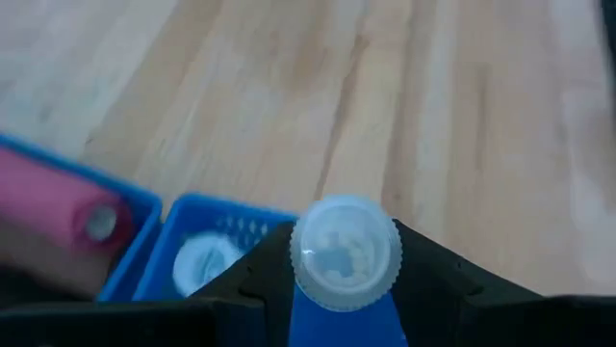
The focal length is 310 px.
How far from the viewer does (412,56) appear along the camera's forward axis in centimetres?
29.3

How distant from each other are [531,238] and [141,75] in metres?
0.34

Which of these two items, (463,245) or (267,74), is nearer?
(463,245)

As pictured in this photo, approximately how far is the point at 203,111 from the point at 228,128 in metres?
0.03

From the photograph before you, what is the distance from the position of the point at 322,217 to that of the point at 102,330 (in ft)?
0.21

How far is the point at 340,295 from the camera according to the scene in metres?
0.08

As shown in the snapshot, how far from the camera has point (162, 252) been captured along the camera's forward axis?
0.16 metres

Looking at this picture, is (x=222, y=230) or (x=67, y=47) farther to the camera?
(x=67, y=47)

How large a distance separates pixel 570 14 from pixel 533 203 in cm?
23.1

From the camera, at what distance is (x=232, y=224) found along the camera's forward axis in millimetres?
173

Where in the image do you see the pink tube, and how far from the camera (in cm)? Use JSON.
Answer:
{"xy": [58, 207], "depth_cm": 15.1}

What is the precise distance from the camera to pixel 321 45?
298mm

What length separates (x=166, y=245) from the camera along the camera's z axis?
0.16m

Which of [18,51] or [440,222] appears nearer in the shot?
[440,222]

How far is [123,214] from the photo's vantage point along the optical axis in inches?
6.80

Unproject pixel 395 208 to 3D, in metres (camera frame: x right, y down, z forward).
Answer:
(0.062, 0.023, 0.229)

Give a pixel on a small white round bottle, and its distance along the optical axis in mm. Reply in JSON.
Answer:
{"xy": [345, 252], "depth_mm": 87}

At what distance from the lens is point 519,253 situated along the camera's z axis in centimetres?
21.5

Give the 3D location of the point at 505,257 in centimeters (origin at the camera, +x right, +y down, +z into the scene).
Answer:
(13.5, 5.6, 21.4)
